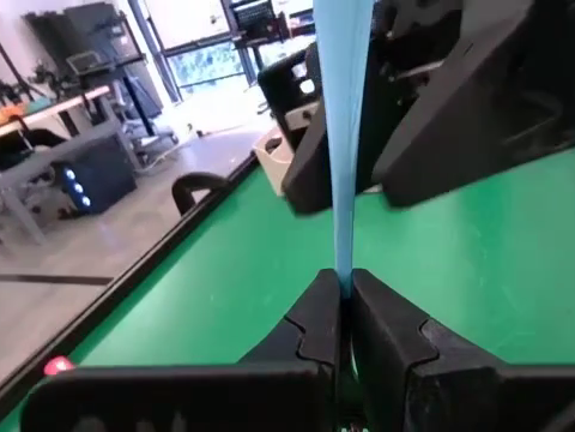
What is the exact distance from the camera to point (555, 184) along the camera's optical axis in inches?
15.56

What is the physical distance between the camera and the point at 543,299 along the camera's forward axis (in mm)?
279

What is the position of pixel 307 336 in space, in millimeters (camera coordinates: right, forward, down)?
(4, 67, 21)

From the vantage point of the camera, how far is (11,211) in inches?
122.92

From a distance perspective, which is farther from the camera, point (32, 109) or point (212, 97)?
point (212, 97)

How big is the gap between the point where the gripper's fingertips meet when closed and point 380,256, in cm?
28.5

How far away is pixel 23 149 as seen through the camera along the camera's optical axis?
10.196 feet

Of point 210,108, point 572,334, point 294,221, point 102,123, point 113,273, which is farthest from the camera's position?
point 210,108

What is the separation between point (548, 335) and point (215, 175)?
0.49 m

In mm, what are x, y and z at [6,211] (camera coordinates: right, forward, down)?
(-2211, 3160, -32)

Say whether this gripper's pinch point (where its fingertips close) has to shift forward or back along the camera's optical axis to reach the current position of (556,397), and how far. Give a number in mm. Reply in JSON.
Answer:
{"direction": "back", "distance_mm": 75}

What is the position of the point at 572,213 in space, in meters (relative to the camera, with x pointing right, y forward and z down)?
(0.269, 0.349, -0.003)

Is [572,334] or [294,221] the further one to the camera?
[294,221]

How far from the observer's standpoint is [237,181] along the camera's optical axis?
25.63 inches

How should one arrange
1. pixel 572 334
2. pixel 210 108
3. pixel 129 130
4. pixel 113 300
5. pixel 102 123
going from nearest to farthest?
pixel 572 334
pixel 113 300
pixel 102 123
pixel 129 130
pixel 210 108

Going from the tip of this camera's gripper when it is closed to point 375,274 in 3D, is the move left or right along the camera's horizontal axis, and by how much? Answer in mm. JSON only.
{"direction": "right", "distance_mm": 67}

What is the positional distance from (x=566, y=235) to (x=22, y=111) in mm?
3665

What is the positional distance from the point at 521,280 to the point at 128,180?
3.60 meters

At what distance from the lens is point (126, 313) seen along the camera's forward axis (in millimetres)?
428

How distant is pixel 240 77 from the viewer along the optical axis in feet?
15.70

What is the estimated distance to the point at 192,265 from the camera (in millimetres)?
473

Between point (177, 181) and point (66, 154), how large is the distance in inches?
116.98

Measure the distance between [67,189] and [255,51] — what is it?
256.2cm

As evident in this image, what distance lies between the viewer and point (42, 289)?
239.7 centimetres

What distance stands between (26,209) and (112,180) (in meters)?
0.64

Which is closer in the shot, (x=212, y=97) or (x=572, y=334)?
(x=572, y=334)

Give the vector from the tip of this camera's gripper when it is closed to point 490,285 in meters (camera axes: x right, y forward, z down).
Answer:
(0.150, 0.199, 0.036)
